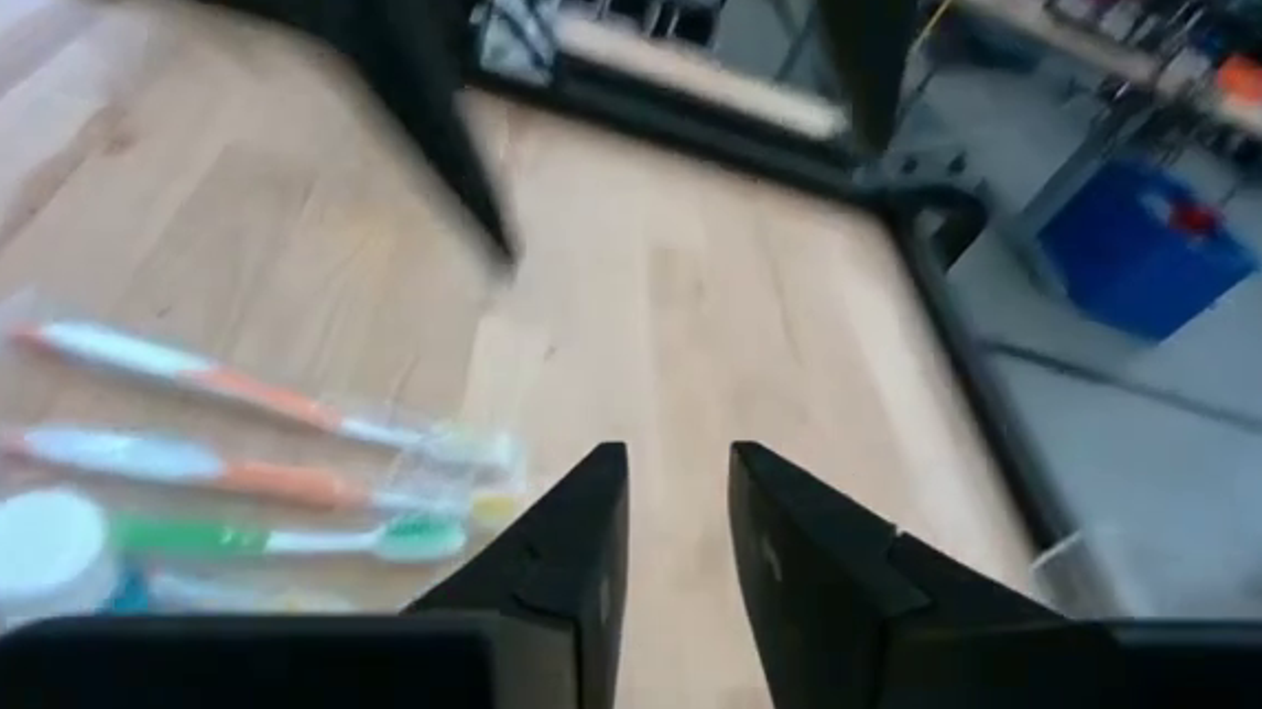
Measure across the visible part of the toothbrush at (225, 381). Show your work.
Physical size ≈ 18.8 cm
Edges: (27, 327), (517, 463)
Size in pixels = √((517 - 27)² + (463 - 327)²) = 509 px
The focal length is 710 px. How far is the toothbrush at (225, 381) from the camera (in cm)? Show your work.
Depth = focal length × physical size / size in pixels = 710 × 18.8 / 509 = 26.2 cm
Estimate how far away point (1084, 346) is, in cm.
243.4
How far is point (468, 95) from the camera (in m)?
0.479
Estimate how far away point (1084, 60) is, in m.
2.032
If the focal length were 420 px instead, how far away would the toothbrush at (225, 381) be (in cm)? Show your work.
Depth = focal length × physical size / size in pixels = 420 × 18.8 / 509 = 15.5 cm
